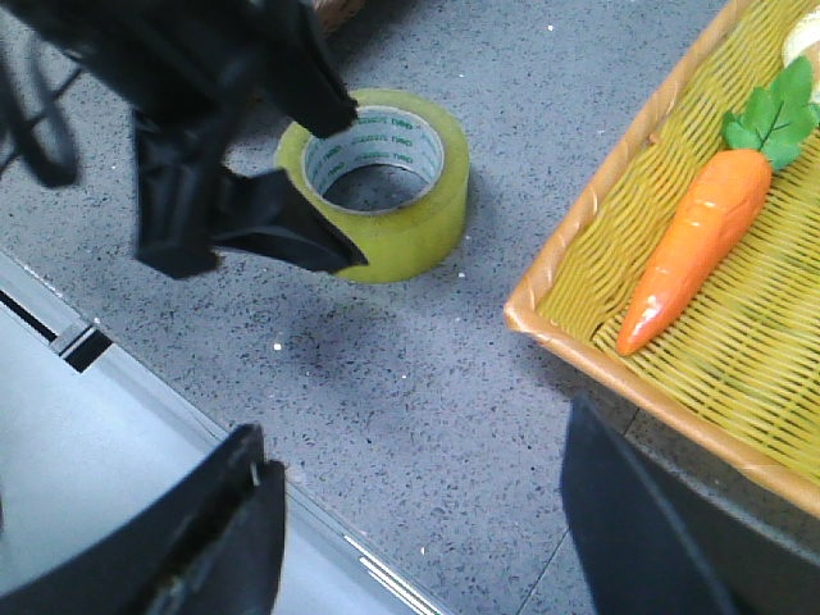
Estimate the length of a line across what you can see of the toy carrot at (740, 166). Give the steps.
True size: about 19.0 cm
Edges: (617, 349), (810, 64)
Size in the image = sqrt((810 - 617)^2 + (349 - 64)^2) = 344 px
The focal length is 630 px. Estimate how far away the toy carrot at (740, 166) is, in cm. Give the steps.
Depth = focal length * true size / size in the image = 630 * 19.0 / 344 = 34.8 cm
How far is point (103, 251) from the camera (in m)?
0.388
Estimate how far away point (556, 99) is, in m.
0.441
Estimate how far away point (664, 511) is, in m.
0.079
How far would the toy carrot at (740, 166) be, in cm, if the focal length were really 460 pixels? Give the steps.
Depth = focal length * true size / size in the image = 460 * 19.0 / 344 = 25.4 cm
